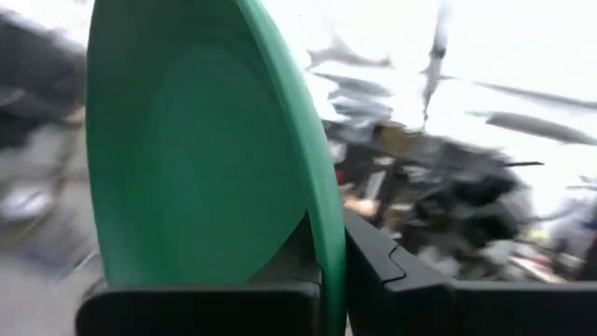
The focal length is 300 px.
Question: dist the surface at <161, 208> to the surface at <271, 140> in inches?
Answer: 4.1 inches

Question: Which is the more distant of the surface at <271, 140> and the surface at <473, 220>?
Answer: the surface at <473, 220>

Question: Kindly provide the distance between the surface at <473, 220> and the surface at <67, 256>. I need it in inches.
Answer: 106.1 inches

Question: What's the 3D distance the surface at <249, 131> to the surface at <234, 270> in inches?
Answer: 2.8 inches

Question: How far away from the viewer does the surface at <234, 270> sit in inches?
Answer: 6.1 inches

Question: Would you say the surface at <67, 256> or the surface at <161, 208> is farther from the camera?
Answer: the surface at <67, 256>

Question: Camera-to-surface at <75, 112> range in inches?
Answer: 93.7 inches

